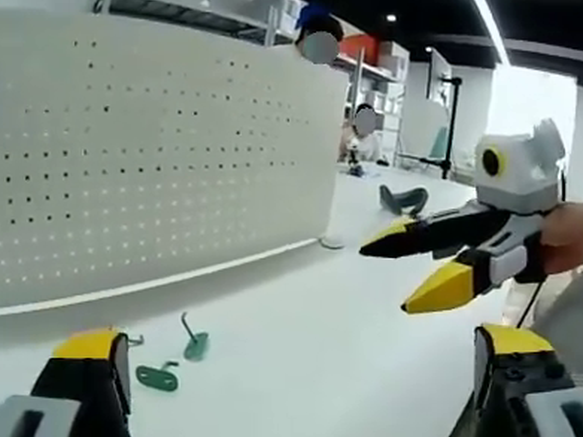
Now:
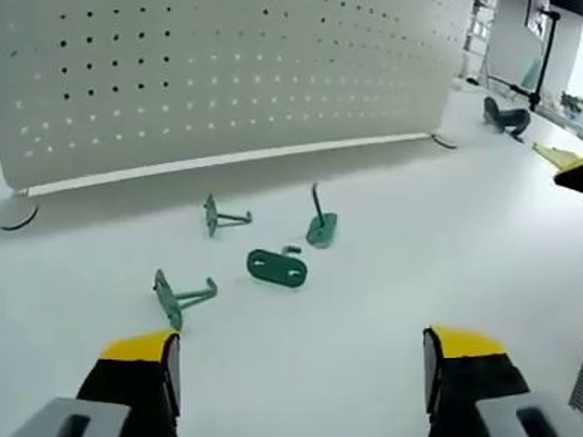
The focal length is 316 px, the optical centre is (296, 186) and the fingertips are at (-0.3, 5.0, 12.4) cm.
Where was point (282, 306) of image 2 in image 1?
[163, 411]
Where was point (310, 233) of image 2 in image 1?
[187, 350]
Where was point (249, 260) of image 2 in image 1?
[137, 373]
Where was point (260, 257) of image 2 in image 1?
[143, 371]
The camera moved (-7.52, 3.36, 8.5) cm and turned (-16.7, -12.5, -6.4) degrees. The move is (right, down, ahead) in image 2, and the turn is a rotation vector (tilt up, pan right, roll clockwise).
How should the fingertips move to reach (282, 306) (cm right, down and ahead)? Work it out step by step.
Match in image 1: (163, 411)
Lens distortion: too large to triangulate
Estimated depth ~ 21.2 cm
Right of the camera ~ -1.0 cm
Down from the camera ~ 8.5 cm
From the fingertips = (right, down, depth) - fingertips = (-1.0, 8.5, 21.2) - (-0.3, 5.0, 12.4) = (-0.7, 3.5, 8.8) cm
If I closed now, would that point be between the fingertips? no
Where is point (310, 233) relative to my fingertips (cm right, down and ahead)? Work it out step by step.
Match in image 1: (187, 350)
Lens distortion: too large to triangulate
Estimated depth ~ 28.2 cm
Right of the camera = (x - centre x) * depth / focal length = (310 - 296) * 28.2 / 316 = 1.2 cm
Down from the camera = (y - centre y) * depth / focal length = (233 - 186) * 28.2 / 316 = 4.2 cm
From the fingertips = (right, down, depth) - fingertips = (1.2, 4.2, 28.2) - (-0.3, 5.0, 12.4) = (1.5, -0.8, 15.8) cm
If I closed now, would that point be between the fingertips? no
